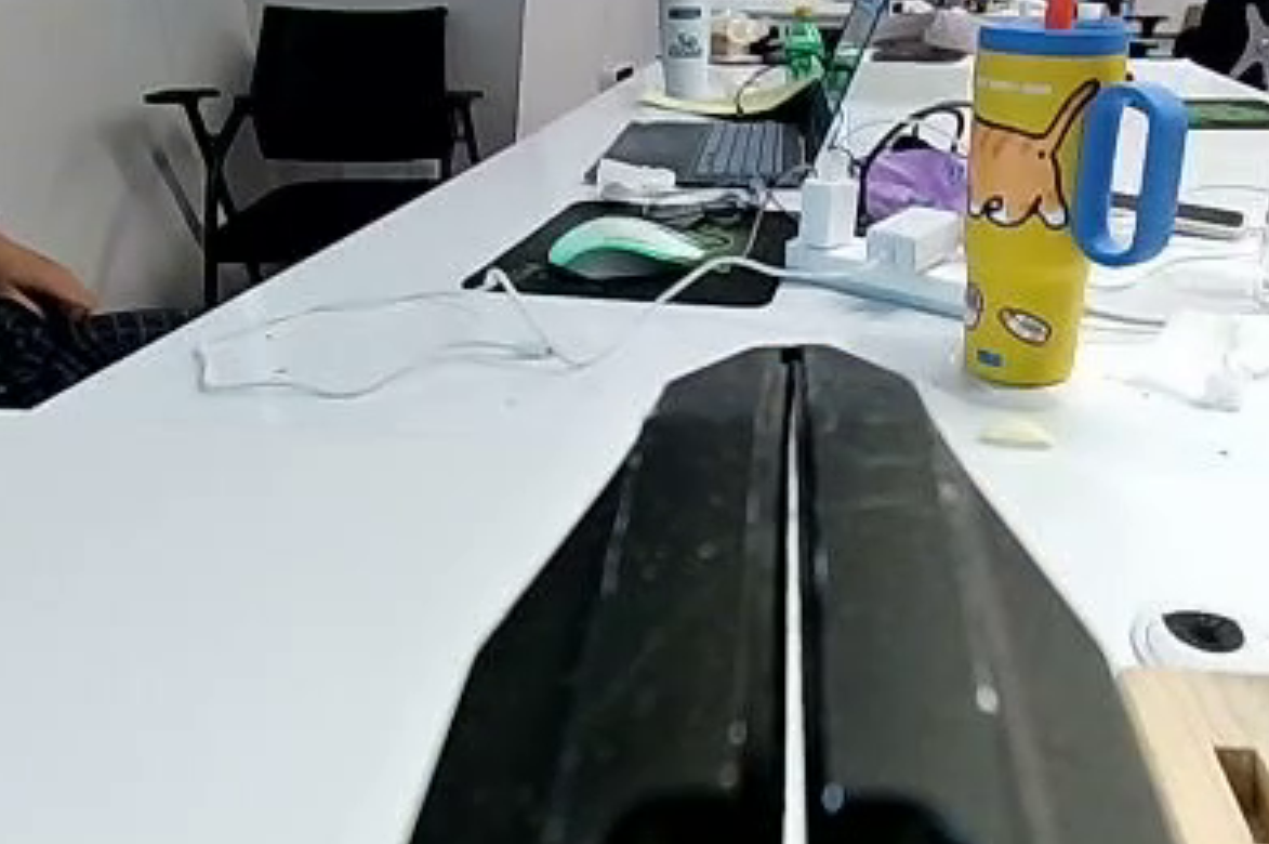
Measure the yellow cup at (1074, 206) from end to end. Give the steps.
Real span ≈ 20.7 cm
Edge pixels: (1064, 378), (1085, 25)
Span in pixels = √((1085 − 1064)² + (378 − 25)²) = 354 px
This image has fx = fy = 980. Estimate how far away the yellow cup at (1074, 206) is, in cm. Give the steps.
Distance from the camera = focal length × real span ÷ span in pixels = 980 × 20.7 ÷ 354 = 57.3 cm
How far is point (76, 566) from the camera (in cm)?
40.9
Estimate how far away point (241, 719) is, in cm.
33.0
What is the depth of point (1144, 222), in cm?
52.2
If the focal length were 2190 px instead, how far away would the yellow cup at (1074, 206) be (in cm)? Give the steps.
Distance from the camera = focal length × real span ÷ span in pixels = 2190 × 20.7 ÷ 354 = 128.1 cm
